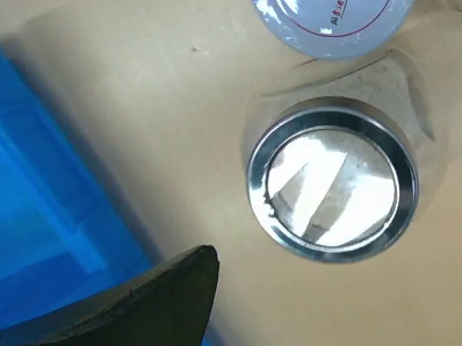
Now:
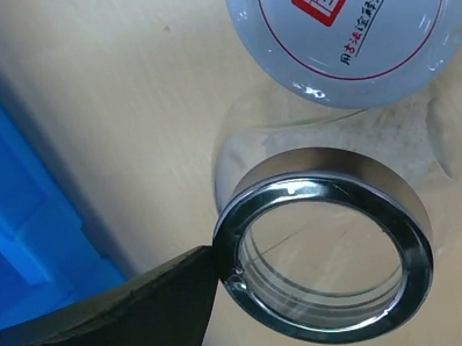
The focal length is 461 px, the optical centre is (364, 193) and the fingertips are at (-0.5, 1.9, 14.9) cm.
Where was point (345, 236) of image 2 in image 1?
[348, 163]
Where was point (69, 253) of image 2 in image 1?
[120, 246]
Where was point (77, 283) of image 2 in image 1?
[127, 271]
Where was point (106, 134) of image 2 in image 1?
[145, 145]
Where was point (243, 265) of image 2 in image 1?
[270, 195]
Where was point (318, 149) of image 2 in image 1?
[321, 97]
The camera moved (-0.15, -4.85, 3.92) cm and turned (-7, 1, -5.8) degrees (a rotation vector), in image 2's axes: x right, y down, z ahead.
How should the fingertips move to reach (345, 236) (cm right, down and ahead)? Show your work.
Same point in image 1: (348, 163)
Lens distortion: small
With the camera's turn undone = (348, 163) rotated by (7, -1, 5.8) degrees = (346, 104)
Disparity in y = 104 - 236 = -132 px
Pixels from centre = 104 - 193 = -89 px
Depth = (focal length * move down - pixels from centre * move ahead) / disparity = (461 * (-4.85) - (-89) * 3.92) / (-132) = (-2235.85 - (-348.88)) / (-132) = -1886.97 / (-132) = 14.3 cm
Right of the camera = (x - centre x) * depth / focal length = (345 - 364) * 14.3 / 461 = -0.6 cm
Down from the camera = (y - centre y) * depth / focal length = (236 - 193) * 14.3 / 461 = 1.3 cm
Offset = (right, down, depth) - fingertips = (-0.6, 1.3, 14.3) - (-0.5, 1.9, 14.9) = (-0.1, -0.6, -0.6) cm
Would closing now pinch that exact spot? yes
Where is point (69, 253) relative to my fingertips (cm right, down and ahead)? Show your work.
Same point in image 1: (120, 246)
Lens distortion: small
With the camera's turn undone = (120, 246) rotated by (7, -1, 5.8) degrees = (109, 164)
Disparity in y = 164 - 253 = -89 px
Pixels from centre = 164 - 193 = -29 px
Depth = (focal length * move down - pixels from centre * move ahead) / disparity = (461 * (-4.85) - (-29) * 3.92) / (-89) = (-2235.85 - (-113.68)) / (-89) = -2122.17 / (-89) = 23.8 cm
Right of the camera ≈ -15.4 cm
Down from the camera ≈ 3.2 cm
Offset = (right, down, depth) - fingertips = (-15.4, 3.2, 23.8) - (-0.5, 1.9, 14.9) = (-14.9, 1.3, 8.9) cm
Would closing now pinch that exact spot? no
